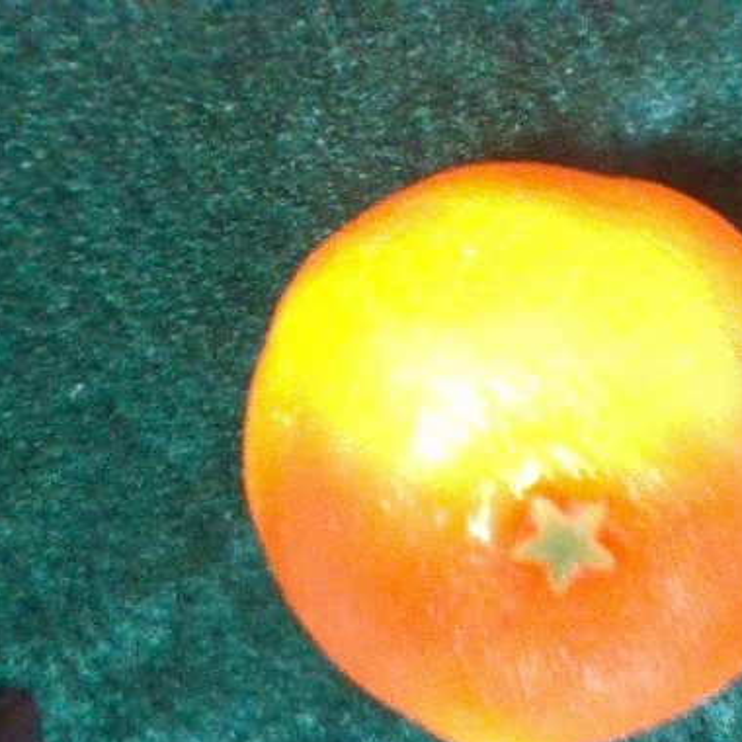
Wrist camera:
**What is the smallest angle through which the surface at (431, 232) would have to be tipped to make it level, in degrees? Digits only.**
58

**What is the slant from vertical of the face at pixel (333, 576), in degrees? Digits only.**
54

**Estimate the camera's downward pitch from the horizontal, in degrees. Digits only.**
72

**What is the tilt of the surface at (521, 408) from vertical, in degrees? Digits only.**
68

